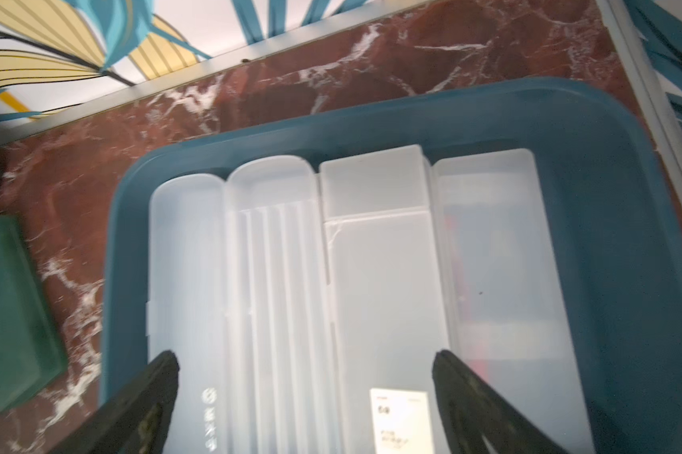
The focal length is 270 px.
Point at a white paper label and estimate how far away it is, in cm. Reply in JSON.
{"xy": [400, 418], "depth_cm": 16.2}
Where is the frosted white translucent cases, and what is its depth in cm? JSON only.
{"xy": [379, 286], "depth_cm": 17.9}
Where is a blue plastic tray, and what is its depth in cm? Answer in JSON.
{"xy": [611, 224], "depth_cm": 16.1}
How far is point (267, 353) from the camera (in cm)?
19.5
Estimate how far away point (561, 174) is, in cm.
18.4
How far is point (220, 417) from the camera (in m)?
0.196
